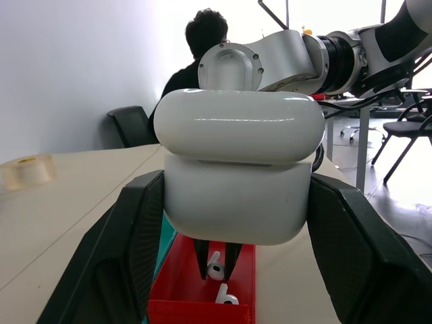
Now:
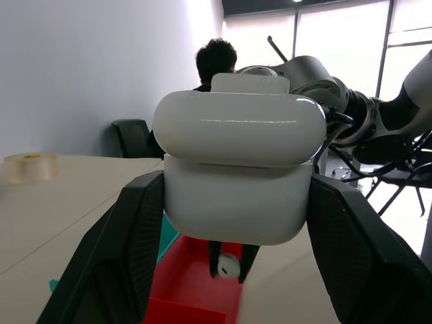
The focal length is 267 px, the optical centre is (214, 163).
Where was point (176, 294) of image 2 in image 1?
[183, 291]
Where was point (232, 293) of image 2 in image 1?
[243, 282]
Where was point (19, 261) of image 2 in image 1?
[21, 272]
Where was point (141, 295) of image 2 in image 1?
on the gripper
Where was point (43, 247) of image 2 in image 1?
[45, 254]
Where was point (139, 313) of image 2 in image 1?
on the gripper
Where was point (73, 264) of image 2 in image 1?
on the gripper
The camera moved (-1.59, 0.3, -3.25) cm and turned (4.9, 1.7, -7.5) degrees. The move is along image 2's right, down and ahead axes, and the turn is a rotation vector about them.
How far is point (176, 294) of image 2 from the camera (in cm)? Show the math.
Same point in image 1: (183, 291)
Lens distortion: small
With the camera's turn undone = (183, 291) rotated by (-4.9, -1.7, 7.5) degrees = (154, 315)
Disparity in x = 154 - 176 = -22 px
Pixels from centre = 154 - 214 = -60 px
Depth = (focal length * move right - pixels from centre * move ahead) / disparity = (267 * (-1.59) - (-60) * (-3.25)) / (-22) = (-424.53 - 195) / (-22) = -619.53 / (-22) = 28.2 cm
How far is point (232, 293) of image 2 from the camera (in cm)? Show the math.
Same point in image 1: (243, 282)
Lens distortion: small
With the camera's turn undone = (243, 282) rotated by (-4.9, -1.7, 7.5) degrees = (218, 313)
Disparity in y = 313 - 293 = 20 px
Pixels from centre = 313 - 163 = 150 px
Depth = (focal length * move down - pixels from centre * move ahead) / disparity = (267 * 0.3 - 150 * (-3.25)) / 20 = (80.1 - (-487.5)) / 20 = 567.6 / 20 = 28.4 cm
